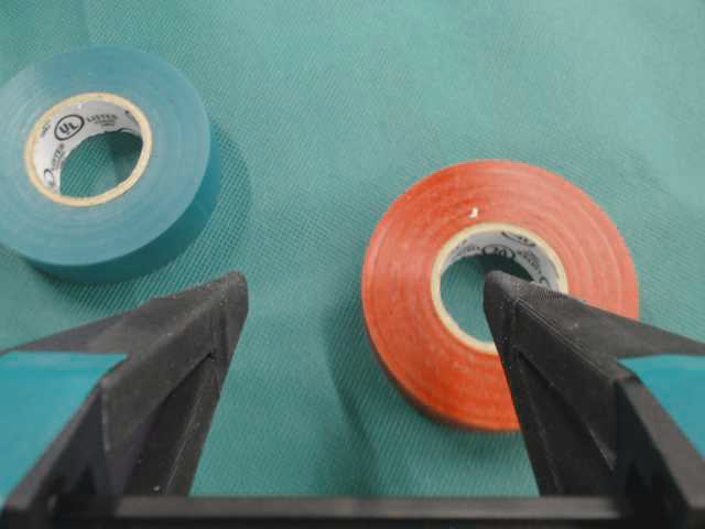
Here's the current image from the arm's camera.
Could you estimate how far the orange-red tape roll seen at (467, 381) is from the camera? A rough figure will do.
178 millimetres from the camera.
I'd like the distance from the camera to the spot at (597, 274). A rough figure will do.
Its depth is about 186 millimetres.
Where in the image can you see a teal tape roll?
(104, 154)
